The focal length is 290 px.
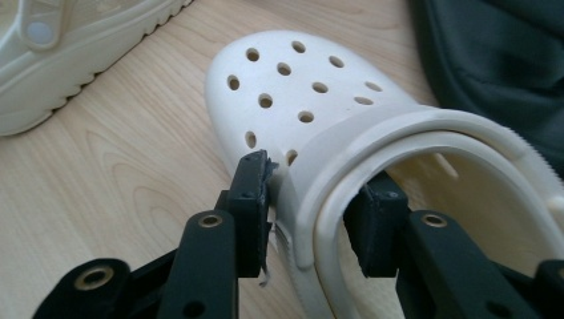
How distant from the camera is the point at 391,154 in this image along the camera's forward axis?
83 mm

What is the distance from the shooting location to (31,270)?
18.8cm

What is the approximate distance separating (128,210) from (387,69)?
208mm

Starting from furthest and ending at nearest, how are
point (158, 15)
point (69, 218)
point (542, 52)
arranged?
point (158, 15), point (69, 218), point (542, 52)

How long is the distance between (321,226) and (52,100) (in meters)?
0.261

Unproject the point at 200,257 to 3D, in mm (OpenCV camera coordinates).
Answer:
(-16, 20, 58)

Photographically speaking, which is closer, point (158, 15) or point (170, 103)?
point (170, 103)

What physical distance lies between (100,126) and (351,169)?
0.745 ft

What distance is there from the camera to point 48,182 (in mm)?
217

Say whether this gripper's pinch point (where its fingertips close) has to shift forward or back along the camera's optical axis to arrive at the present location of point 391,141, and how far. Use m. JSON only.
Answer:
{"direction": "back", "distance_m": 0.030}

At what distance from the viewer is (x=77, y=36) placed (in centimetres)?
22.8

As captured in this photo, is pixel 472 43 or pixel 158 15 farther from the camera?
pixel 158 15

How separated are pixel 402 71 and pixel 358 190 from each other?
15.8 cm

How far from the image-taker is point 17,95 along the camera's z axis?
0.218 meters

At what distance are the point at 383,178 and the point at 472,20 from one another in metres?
0.163

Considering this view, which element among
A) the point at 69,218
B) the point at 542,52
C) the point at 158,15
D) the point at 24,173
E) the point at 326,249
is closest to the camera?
the point at 326,249

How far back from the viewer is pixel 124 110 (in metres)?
0.236

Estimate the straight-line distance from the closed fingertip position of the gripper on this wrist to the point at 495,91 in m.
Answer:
0.134

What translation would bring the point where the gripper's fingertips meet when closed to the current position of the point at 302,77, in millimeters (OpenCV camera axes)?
(2, -48, 33)

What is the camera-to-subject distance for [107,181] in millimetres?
209

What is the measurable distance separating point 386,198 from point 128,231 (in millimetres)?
176

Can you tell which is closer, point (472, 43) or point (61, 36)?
point (472, 43)

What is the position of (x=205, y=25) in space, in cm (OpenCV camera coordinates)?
(-7.0, -12.4, 26.7)

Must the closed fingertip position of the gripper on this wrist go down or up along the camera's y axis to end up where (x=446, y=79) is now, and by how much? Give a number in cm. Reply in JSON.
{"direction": "up", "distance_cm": 5.6}

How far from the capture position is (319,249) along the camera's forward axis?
8.2cm

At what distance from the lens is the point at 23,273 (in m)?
0.188

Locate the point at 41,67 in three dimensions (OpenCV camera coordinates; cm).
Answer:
(-18.3, -7.0, 21.9)
